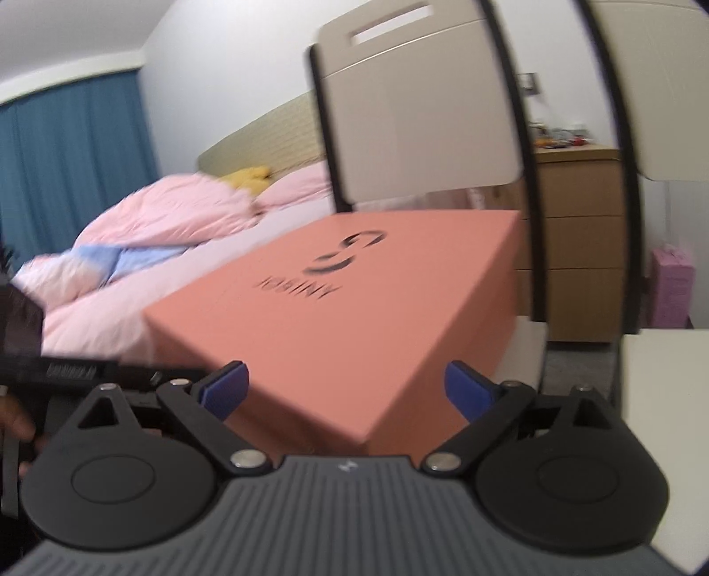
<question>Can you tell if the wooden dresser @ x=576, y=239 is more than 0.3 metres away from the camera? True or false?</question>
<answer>true</answer>
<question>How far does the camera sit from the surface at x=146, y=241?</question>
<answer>~0.767 metres</answer>
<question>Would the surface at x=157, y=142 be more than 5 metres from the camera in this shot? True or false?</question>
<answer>false</answer>
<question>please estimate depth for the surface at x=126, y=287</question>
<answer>~0.439 metres</answer>
